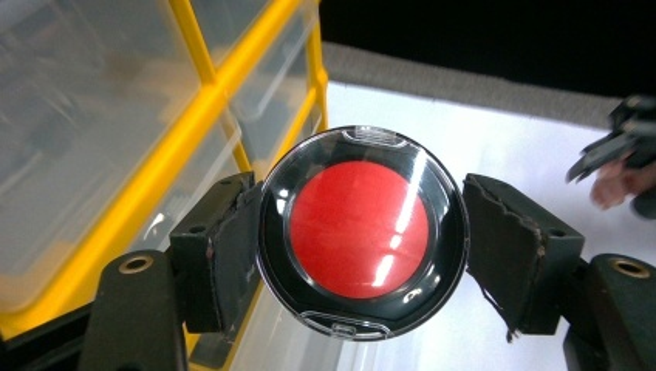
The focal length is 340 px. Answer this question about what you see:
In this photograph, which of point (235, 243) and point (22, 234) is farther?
point (22, 234)

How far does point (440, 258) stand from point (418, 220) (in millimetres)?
11

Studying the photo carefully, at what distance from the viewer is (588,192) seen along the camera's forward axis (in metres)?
0.370

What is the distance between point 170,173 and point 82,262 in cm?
4.6

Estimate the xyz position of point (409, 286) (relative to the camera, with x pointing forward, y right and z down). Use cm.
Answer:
(8.3, 2.0, 2.5)

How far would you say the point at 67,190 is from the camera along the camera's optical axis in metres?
0.112

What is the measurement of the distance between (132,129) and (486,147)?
391mm

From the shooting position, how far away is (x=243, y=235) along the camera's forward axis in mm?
77

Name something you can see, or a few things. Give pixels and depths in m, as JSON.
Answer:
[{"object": "compact", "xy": [361, 232], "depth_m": 0.086}]

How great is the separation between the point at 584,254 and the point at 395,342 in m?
0.210

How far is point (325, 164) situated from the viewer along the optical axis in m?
0.092

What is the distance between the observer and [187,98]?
157 millimetres

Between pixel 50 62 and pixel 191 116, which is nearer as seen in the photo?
pixel 50 62

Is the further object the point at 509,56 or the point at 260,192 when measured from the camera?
the point at 509,56

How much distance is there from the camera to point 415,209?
3.49 inches

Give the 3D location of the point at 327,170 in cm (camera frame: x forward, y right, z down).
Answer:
(9.2, 0.0, -0.4)

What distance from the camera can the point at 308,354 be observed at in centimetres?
28.8

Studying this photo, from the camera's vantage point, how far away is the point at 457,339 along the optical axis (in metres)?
0.290
